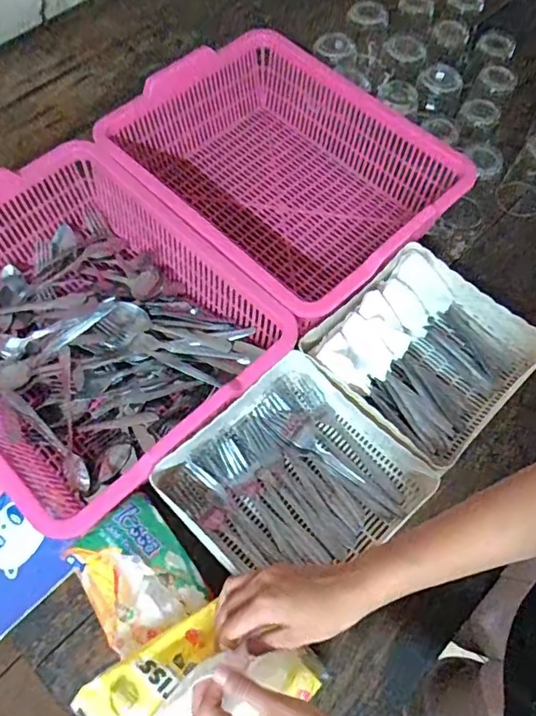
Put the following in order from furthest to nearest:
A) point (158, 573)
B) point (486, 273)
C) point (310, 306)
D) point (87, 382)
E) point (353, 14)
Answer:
point (353, 14)
point (486, 273)
point (87, 382)
point (310, 306)
point (158, 573)

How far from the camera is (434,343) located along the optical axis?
0.644 m

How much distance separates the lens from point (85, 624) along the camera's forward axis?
1.735 feet

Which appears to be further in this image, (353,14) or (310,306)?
(353,14)

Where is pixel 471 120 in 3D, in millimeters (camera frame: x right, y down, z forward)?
(271, -313, 716)

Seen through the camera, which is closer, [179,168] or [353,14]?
[179,168]

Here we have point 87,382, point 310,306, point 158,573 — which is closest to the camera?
point 158,573

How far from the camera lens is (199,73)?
727 mm

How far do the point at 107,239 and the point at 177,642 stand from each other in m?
0.492

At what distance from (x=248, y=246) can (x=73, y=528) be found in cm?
40.8

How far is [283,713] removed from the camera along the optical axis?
0.361 meters

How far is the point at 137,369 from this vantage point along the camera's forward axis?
0.618 metres

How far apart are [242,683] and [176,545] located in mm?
181

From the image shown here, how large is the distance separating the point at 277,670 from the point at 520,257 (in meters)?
0.594

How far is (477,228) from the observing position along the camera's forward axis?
73.5 centimetres

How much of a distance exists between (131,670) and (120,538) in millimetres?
121

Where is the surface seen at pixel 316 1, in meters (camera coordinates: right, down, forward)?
(0.086, -0.620, 0.959)

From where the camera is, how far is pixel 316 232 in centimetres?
73.1

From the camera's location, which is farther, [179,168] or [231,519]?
[179,168]

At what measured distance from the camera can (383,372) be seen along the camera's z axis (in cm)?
61.0

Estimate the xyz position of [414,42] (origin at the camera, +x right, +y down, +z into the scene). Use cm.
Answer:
(20.9, -44.8, 77.7)

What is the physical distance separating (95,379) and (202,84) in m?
0.419

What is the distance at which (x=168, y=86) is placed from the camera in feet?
2.296
